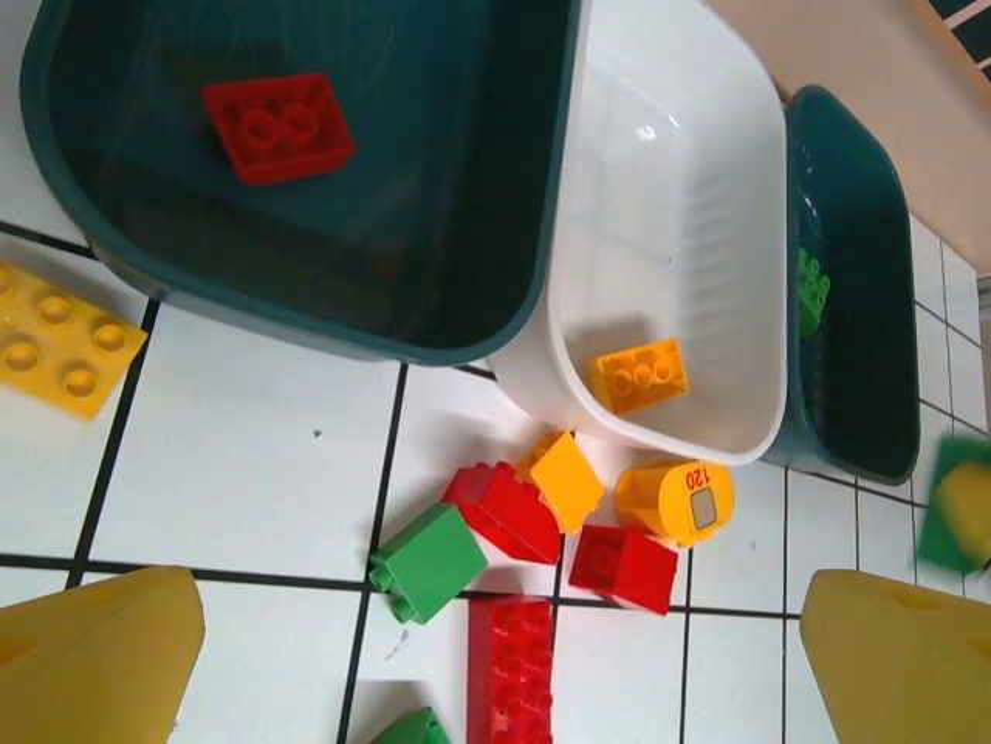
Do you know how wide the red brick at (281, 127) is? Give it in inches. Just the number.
1.9
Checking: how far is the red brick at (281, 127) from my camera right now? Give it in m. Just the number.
0.226
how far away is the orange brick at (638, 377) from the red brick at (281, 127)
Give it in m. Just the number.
0.207
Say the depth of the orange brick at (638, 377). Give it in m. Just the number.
0.326
